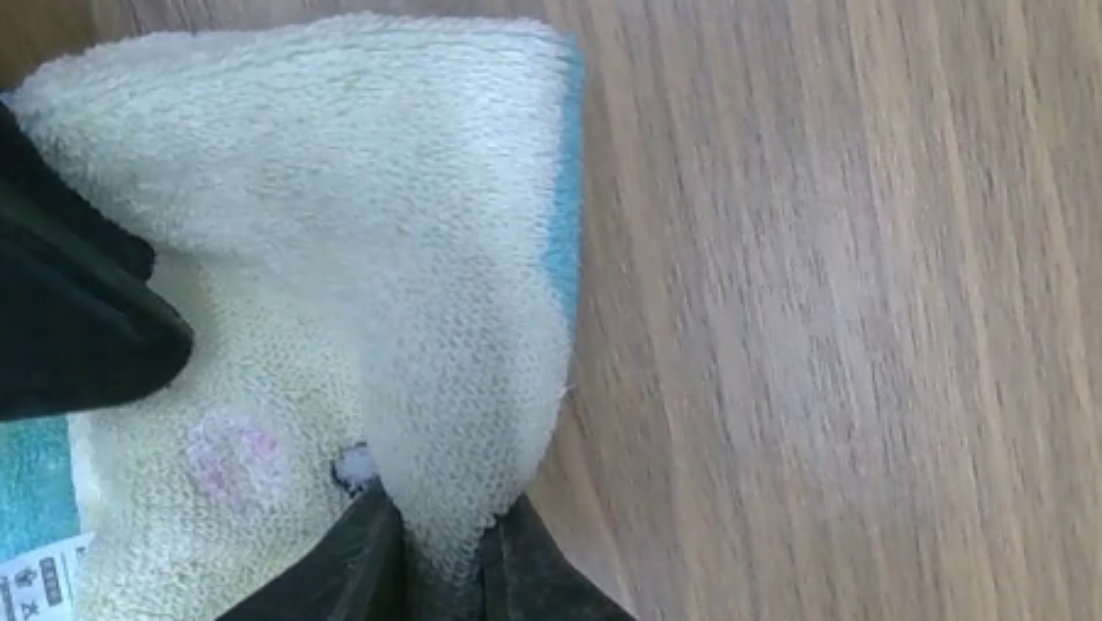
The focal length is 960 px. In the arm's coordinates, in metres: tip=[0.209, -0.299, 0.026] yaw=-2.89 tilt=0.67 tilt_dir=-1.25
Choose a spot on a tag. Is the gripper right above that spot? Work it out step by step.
Tag: at (3, 619)
Spot straight below the gripper: (448, 499)
Gap right in the image ≈ -0.074 m
Gap up in the image ≈ -0.021 m
Image right, in the arm's axes = (cos(yaw), sin(yaw)) = (cos(-2.89), sin(-2.89)) = (-0.969, -0.249)
Image up, in the arm's axes = (-sin(yaw), cos(yaw)) = (0.249, -0.969)
Move = gap right × image right + gap up × image up = -0.074 × (-0.969, -0.249) + (-0.021) × (0.249, -0.969) = (0.066, 0.039) m
Target = tip + move = (0.209, -0.299) + (0.066, 0.039) = (0.275, -0.260) m
Distance to move = √(0.066² + 0.039²) = 0.077 m
Lined up (within 0.02 m)? 0.077 ≥ 0.02, so no
